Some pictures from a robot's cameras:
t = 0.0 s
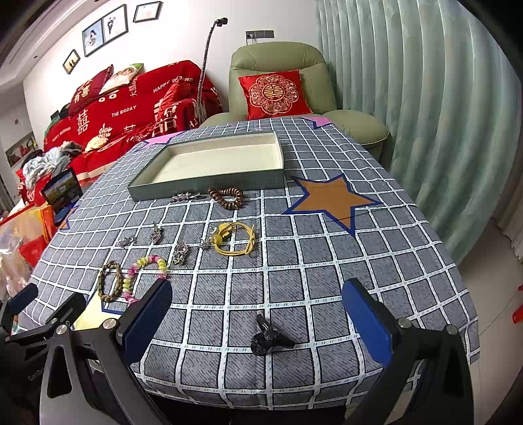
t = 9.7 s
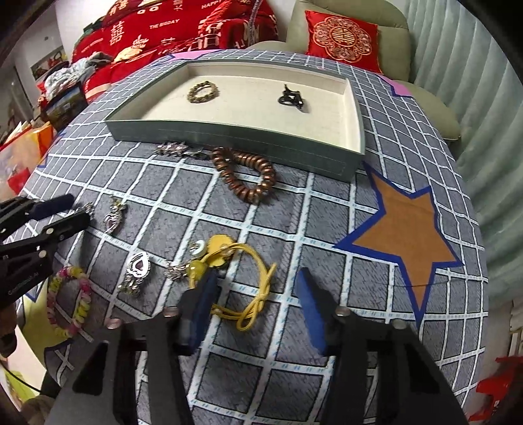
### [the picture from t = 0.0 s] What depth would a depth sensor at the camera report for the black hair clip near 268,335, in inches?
Close to 5.9 in.

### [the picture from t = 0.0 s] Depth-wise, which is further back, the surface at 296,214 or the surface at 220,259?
The surface at 296,214 is further away.

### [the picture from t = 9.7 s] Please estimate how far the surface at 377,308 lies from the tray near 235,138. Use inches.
Roughly 6.9 in in a straight line.

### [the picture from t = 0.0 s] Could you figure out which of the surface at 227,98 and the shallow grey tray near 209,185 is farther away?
My answer is the surface at 227,98.

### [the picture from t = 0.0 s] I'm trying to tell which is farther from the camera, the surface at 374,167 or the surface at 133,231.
The surface at 374,167, it's more distant.

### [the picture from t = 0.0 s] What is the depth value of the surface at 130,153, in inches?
23.7 in, roughly.

